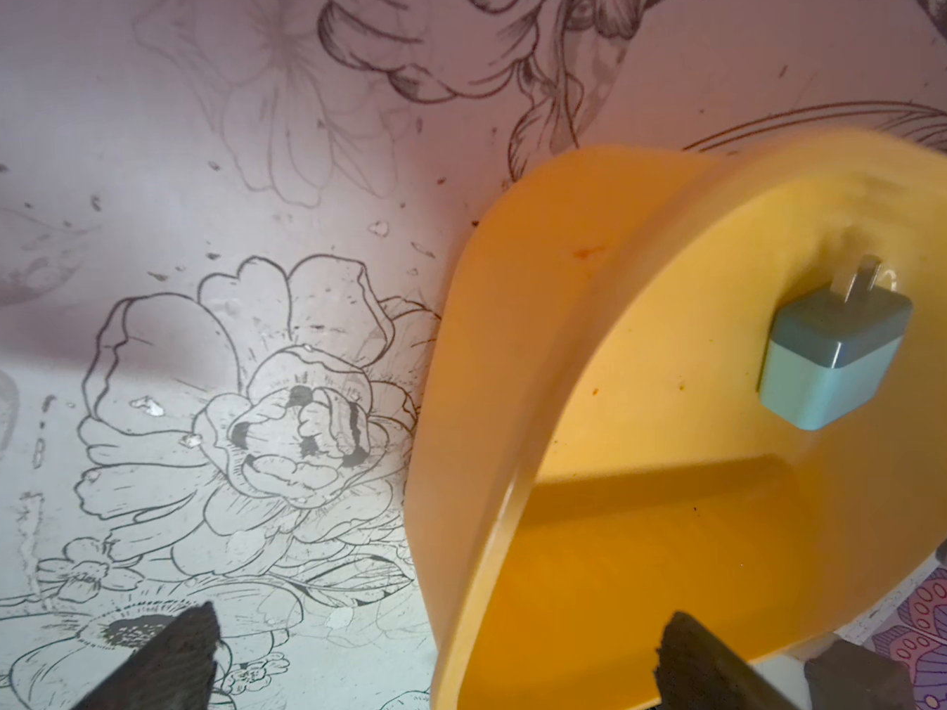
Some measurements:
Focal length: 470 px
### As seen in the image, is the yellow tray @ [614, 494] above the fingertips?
Yes.

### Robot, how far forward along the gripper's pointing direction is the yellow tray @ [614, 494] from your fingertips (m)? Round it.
0.10 meters.

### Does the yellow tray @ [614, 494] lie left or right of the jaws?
Right.

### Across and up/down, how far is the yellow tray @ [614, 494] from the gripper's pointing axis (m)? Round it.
Right 0.08 meters; down 0.05 meters.

